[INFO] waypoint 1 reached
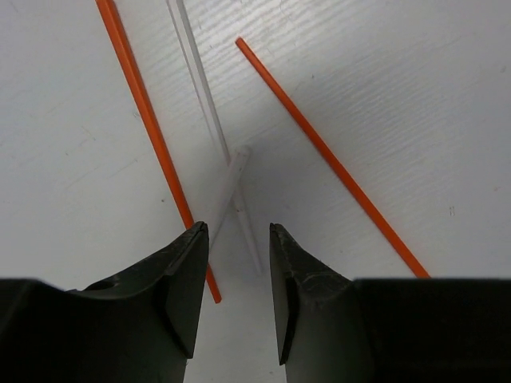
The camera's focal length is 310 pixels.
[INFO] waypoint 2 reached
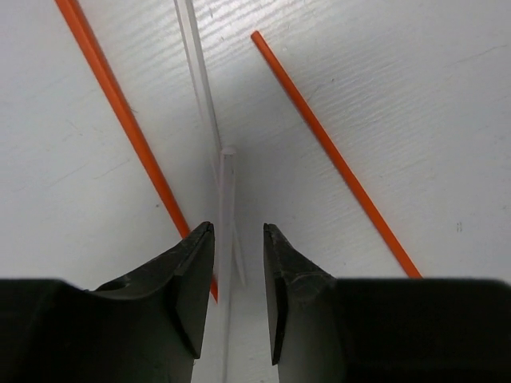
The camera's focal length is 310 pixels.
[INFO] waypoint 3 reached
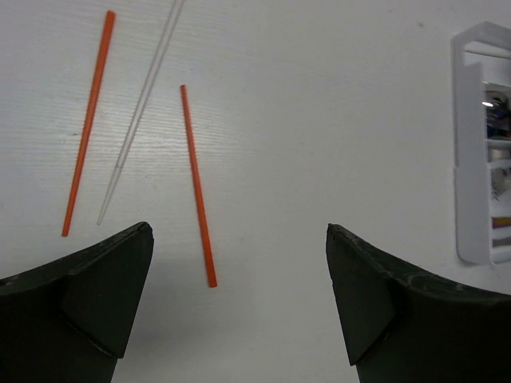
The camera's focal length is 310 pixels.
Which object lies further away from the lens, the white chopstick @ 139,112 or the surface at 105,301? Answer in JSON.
{"result": "white chopstick @ 139,112"}

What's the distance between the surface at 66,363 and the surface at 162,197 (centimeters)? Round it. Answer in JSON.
{"result_cm": 20}

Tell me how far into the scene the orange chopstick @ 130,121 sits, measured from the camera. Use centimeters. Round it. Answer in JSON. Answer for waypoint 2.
{"result_cm": 15}

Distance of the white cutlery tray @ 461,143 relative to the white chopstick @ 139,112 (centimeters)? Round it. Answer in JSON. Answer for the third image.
{"result_cm": 42}

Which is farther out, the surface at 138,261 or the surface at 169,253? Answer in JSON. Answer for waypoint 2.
{"result": "surface at 138,261"}

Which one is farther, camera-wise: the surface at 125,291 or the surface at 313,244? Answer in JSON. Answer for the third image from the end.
{"result": "surface at 313,244"}

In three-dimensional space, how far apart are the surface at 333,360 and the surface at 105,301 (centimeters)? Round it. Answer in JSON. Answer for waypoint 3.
{"result_cm": 32}

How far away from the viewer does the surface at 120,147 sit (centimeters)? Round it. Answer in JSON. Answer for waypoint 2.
{"result_cm": 16}

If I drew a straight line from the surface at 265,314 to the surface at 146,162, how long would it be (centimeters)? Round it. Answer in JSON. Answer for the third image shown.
{"result_cm": 19}

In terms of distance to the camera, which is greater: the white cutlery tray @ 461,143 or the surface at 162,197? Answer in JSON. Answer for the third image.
{"result": "white cutlery tray @ 461,143"}

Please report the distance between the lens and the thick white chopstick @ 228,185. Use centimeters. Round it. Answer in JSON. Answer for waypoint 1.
{"result_cm": 19}

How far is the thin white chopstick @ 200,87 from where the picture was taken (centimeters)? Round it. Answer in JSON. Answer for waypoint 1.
{"result_cm": 17}

